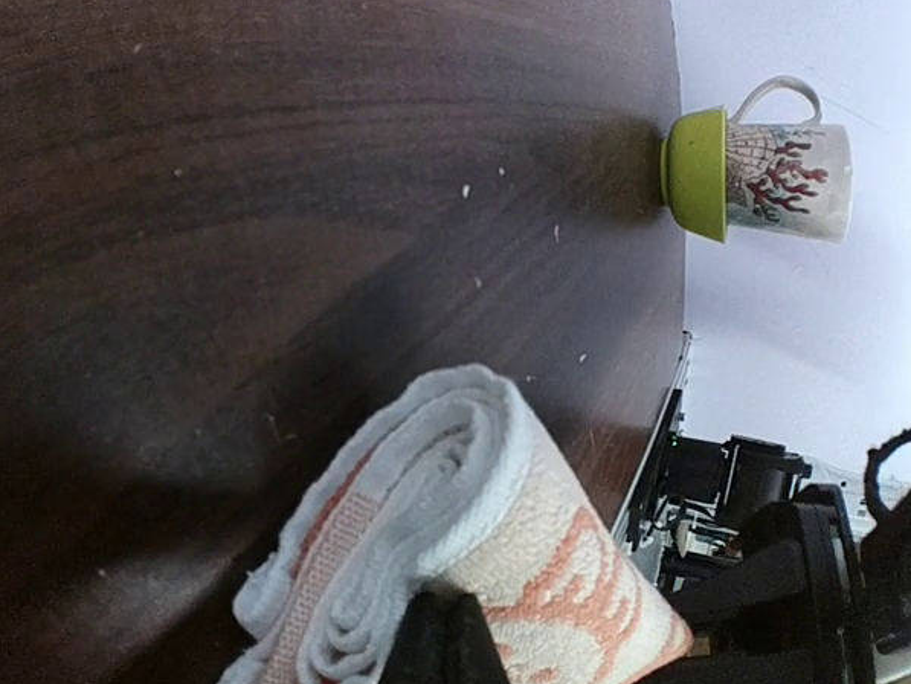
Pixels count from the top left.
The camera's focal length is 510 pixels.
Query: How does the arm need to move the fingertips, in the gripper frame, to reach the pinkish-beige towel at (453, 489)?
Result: right 0.1 centimeters, up 3.0 centimeters, forward 0.5 centimeters
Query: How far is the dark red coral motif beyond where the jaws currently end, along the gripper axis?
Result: 25.4 centimeters
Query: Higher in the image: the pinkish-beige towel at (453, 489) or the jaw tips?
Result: the pinkish-beige towel at (453, 489)
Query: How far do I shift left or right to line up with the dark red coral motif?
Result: right 24.1 centimeters
